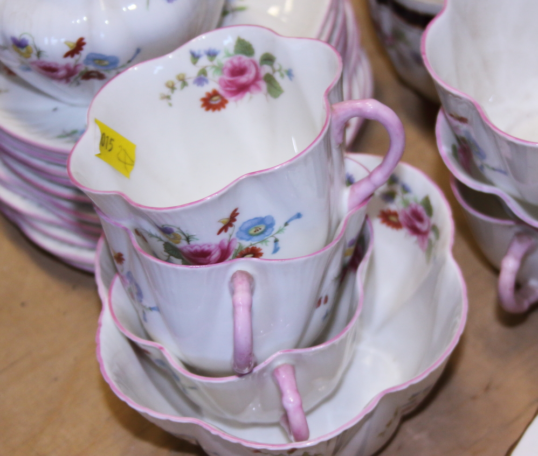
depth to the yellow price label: 0.301 m
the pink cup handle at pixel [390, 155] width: 0.020 m
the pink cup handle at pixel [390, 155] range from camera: 0.280 m
